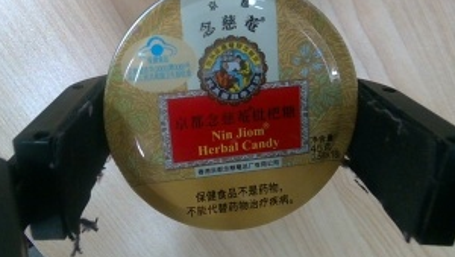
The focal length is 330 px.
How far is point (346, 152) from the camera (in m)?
0.09
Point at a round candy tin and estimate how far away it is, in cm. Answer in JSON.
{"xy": [231, 92], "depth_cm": 8.1}
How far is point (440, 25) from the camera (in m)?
0.21
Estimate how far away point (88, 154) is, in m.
0.08
